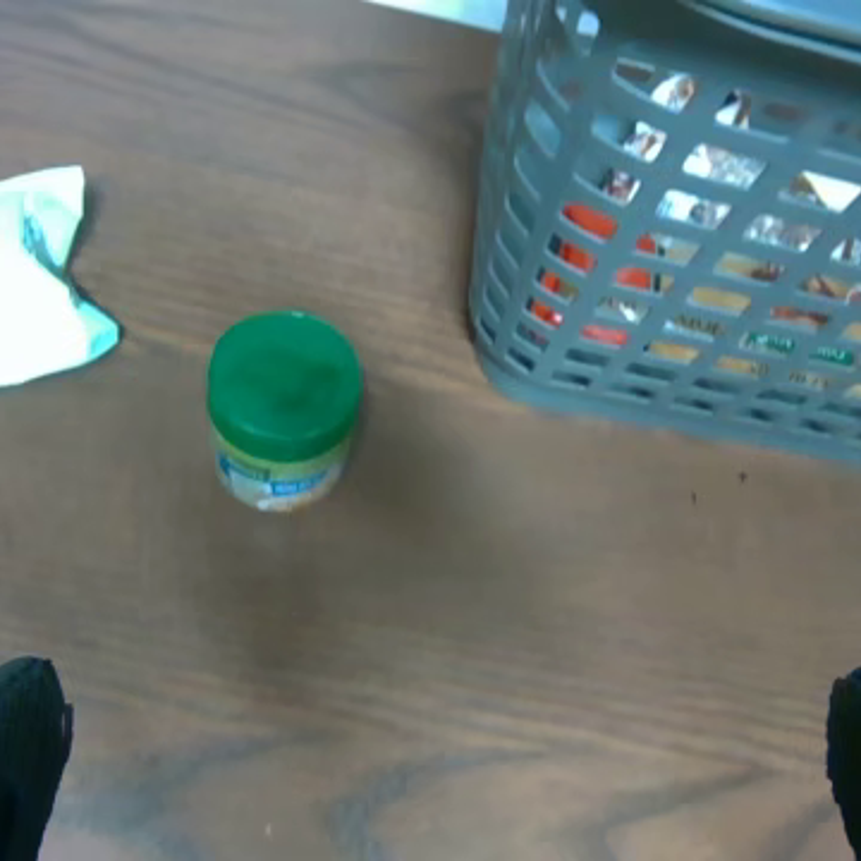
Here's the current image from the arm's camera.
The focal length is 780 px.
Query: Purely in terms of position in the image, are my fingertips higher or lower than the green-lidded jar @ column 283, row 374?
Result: Lower.
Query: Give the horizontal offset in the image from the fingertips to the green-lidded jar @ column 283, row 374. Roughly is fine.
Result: Left by 7 centimetres.
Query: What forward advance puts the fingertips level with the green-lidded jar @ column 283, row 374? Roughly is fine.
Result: 24 centimetres.
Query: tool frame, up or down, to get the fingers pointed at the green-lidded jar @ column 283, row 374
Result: Down.
